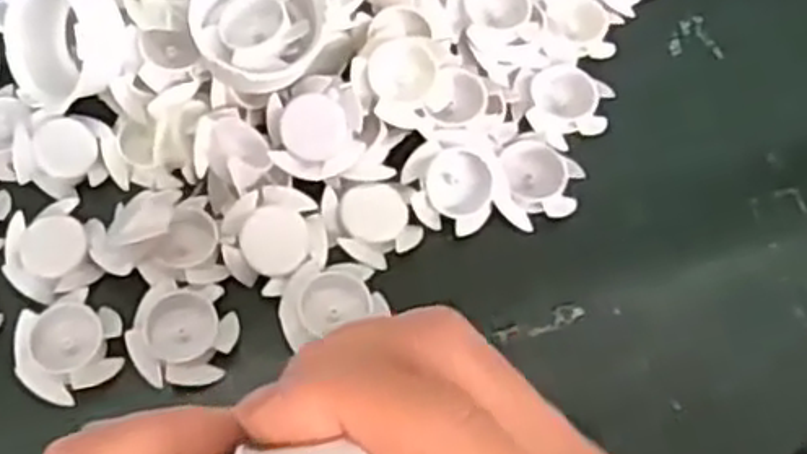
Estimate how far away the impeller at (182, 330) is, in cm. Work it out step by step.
Opposite edges: (124, 335), (239, 335)
True span ≈ 4.3 cm
Span in pixels = 239 - 124 = 115 px
Focal length ≈ 970 px
Depth = focal length × true span / span in pixels = 970 × 4.3 / 115 = 36.3 cm
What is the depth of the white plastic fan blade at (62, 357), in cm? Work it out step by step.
Opposite edges: (72, 294), (71, 406)
True span ≈ 4.2 cm
Span in pixels = √((72 - 71)² + (406 - 294)²) = 112 px
Depth = focal length × true span / span in pixels = 970 × 4.2 / 112 = 36.4 cm
